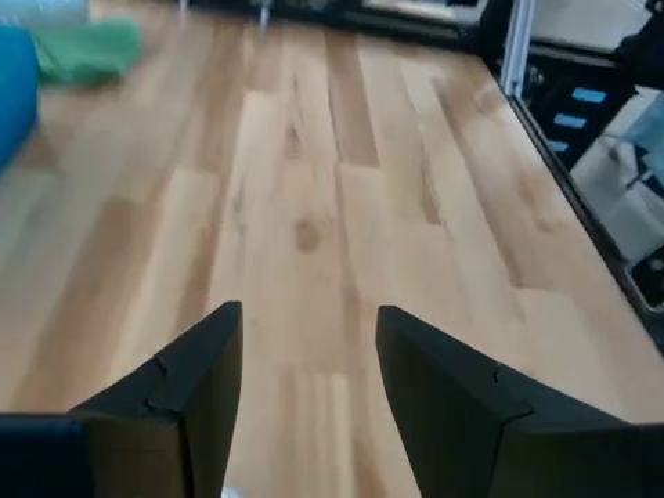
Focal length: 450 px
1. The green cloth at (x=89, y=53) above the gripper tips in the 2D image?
Yes.
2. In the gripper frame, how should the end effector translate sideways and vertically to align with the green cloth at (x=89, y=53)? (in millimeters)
Move 190 mm to the left and 91 mm up.
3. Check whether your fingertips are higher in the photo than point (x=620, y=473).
Yes.
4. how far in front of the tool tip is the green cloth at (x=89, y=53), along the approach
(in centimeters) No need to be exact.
Around 39 cm forward.
